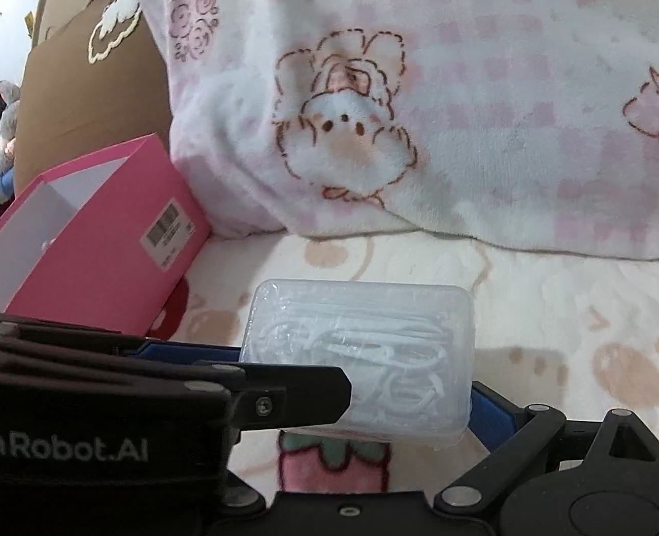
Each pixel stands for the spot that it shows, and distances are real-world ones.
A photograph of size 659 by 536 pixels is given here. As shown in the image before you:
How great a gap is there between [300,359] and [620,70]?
8.93 inches

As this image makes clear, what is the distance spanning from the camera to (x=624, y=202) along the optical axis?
6.72 inches

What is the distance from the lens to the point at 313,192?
26.2 cm

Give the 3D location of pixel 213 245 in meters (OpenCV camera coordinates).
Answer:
(-0.101, -0.021, 0.320)

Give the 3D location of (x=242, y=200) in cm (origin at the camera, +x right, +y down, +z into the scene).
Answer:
(-6.7, -5.3, 28.6)

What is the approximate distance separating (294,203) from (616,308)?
8.86 inches

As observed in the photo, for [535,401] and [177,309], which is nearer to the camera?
[535,401]

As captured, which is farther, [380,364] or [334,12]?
[334,12]

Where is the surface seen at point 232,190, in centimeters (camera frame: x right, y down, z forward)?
(-7.5, -6.0, 28.4)

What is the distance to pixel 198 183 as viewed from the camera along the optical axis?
0.29 meters

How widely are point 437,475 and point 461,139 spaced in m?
0.18

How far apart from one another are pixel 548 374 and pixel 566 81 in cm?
16.3

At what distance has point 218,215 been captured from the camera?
30.8 cm

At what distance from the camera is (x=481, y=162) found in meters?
0.21

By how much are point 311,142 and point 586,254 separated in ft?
0.63

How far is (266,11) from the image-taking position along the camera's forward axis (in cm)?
22.8

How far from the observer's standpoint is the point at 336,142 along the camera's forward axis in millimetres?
236

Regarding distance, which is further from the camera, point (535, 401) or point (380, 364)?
point (535, 401)

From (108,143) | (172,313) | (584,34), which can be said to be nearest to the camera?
(584,34)

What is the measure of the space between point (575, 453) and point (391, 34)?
0.787 feet

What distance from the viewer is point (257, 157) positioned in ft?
0.85

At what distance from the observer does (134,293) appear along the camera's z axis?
0.849 feet

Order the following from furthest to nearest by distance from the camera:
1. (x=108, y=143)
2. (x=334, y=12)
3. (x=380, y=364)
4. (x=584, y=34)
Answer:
(x=108, y=143)
(x=334, y=12)
(x=584, y=34)
(x=380, y=364)
